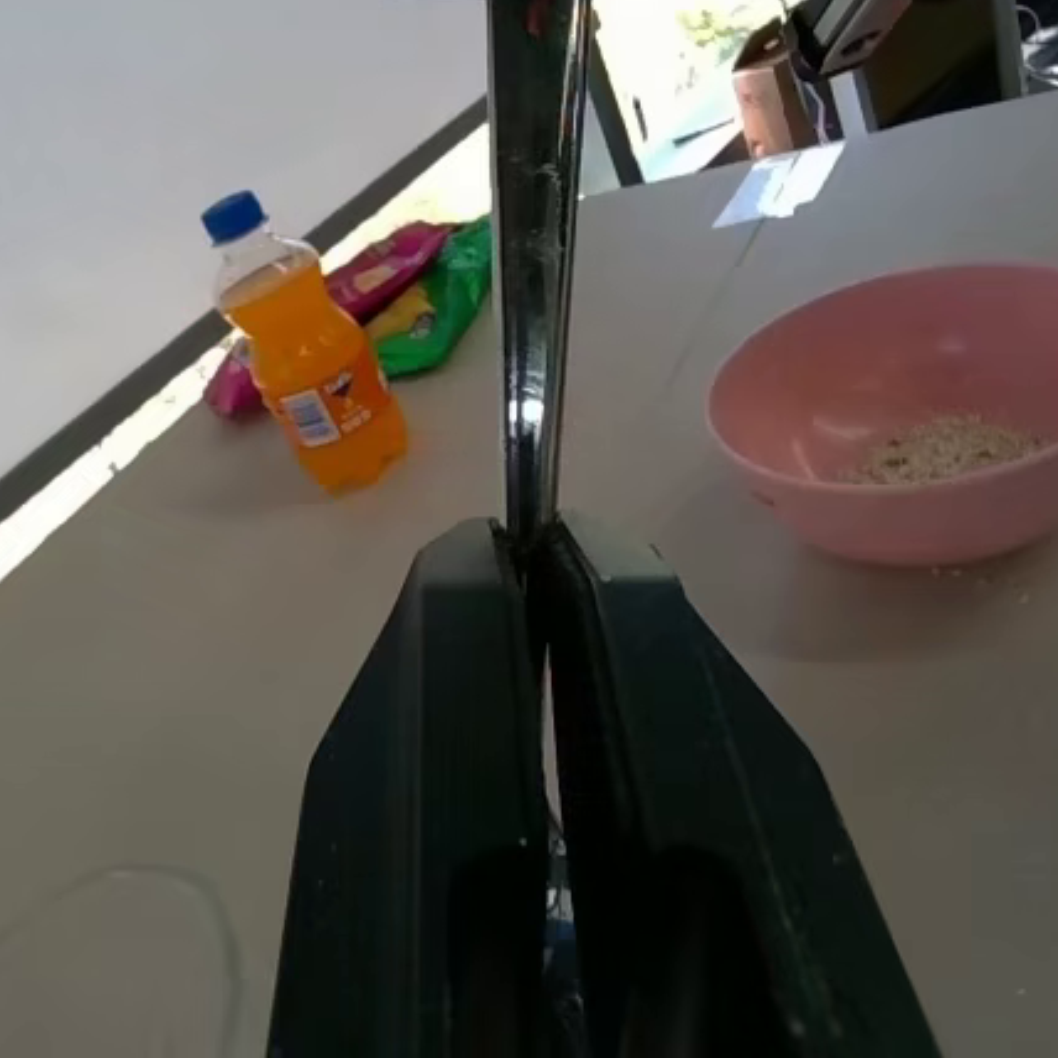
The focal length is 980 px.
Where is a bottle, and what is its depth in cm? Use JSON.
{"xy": [302, 352], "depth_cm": 49.5}
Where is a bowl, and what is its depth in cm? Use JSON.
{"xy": [1049, 357], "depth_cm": 32.2}
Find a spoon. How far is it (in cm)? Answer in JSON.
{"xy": [532, 241], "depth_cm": 9.1}
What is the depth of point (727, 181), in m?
0.668
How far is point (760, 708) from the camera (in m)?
0.068
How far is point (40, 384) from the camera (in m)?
0.873
